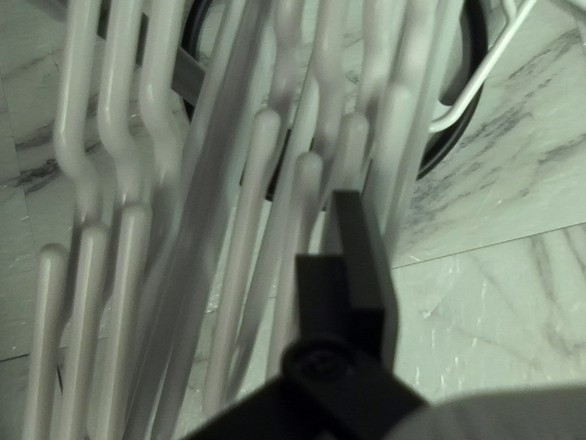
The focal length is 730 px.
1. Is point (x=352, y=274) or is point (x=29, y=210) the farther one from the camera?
point (x=29, y=210)
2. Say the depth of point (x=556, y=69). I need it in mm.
about 372 mm
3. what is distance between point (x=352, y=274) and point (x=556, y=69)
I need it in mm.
about 289 mm
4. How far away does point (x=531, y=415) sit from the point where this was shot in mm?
about 80 mm
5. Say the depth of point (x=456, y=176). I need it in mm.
about 378 mm
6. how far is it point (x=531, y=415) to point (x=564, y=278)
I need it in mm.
about 301 mm
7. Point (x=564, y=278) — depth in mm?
about 363 mm
